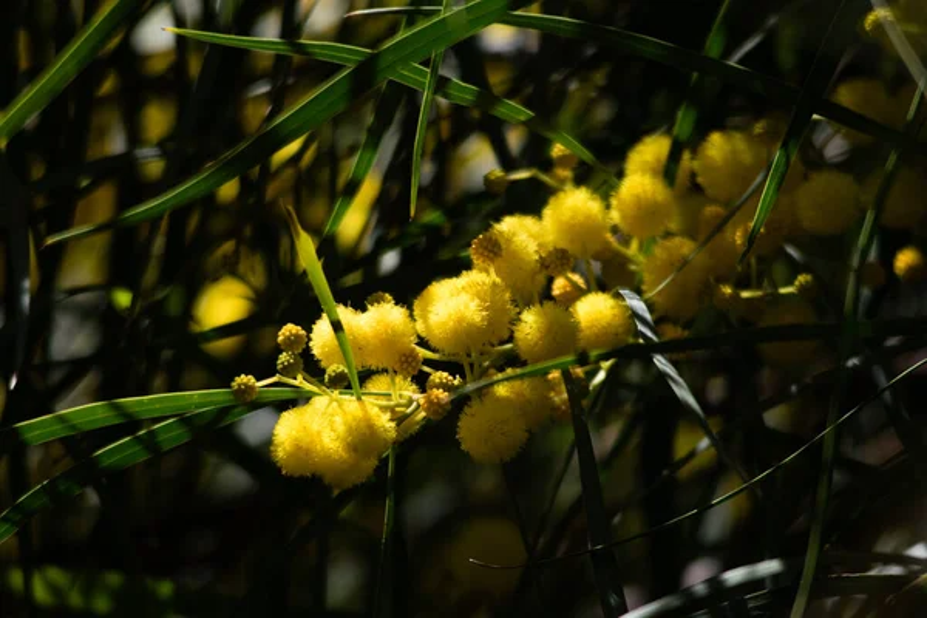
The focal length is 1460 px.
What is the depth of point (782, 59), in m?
0.287
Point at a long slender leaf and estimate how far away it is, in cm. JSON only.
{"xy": [682, 62], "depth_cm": 21.2}
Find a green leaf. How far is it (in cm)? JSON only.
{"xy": [410, 81], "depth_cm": 22.2}
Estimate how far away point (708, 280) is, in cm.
23.2
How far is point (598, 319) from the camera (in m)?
0.224
